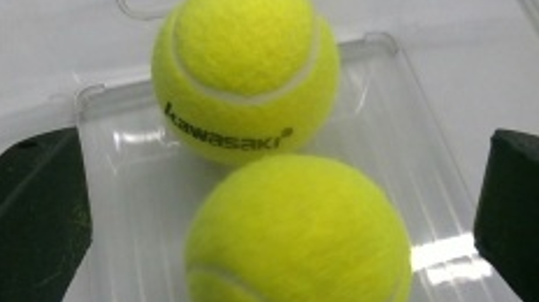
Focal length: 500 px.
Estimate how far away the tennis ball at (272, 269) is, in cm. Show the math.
Actual size ≈ 6.1 cm
Endpoints: (187, 269), (410, 269)
Size in the image = 410 - 187 = 223 px
Depth = focal length · actual size / size in the image = 500 · 6.1 / 223 = 13.7 cm
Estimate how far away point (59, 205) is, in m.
0.088
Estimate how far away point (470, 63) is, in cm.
22.7
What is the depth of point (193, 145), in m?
0.175
